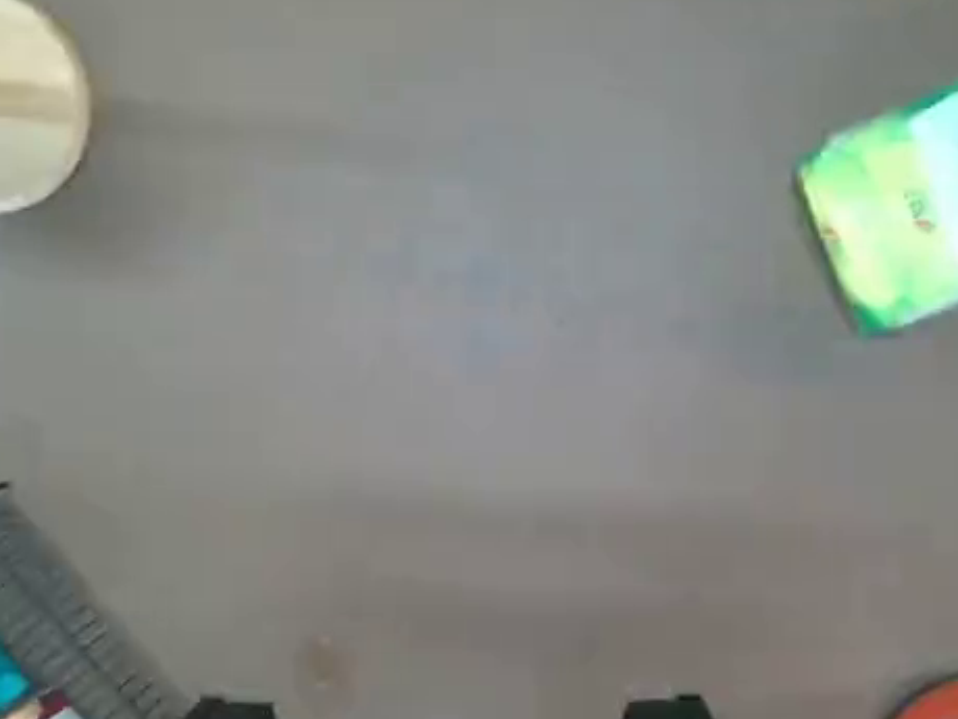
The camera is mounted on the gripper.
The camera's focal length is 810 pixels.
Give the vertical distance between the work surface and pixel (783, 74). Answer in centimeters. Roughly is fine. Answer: 0 centimeters
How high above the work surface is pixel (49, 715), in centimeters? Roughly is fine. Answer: 4 centimeters
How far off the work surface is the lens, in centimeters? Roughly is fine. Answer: 58 centimeters
